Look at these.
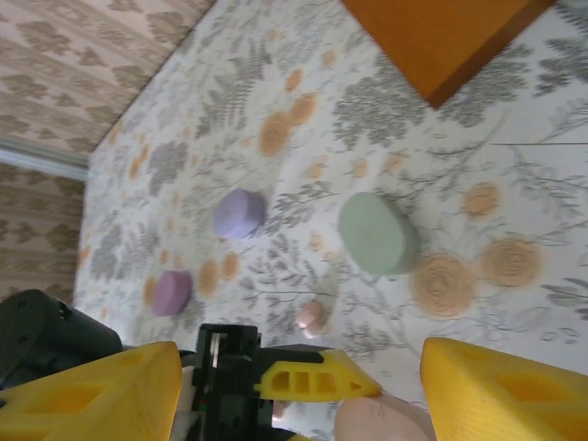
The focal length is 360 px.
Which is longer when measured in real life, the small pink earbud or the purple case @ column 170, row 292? the purple case
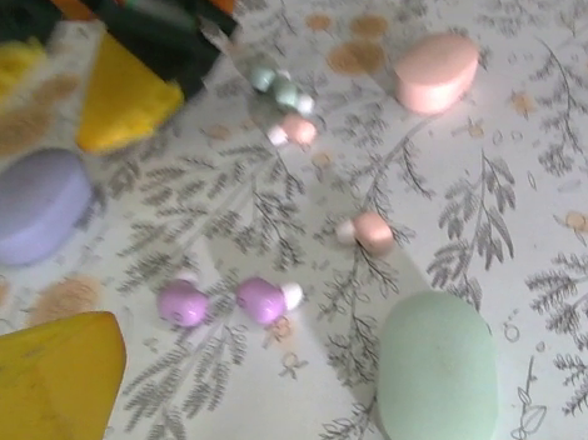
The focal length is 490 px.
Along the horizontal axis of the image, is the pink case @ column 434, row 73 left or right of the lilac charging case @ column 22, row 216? right
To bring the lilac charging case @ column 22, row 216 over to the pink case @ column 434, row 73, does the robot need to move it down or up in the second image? up
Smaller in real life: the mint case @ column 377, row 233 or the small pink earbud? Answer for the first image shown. the small pink earbud
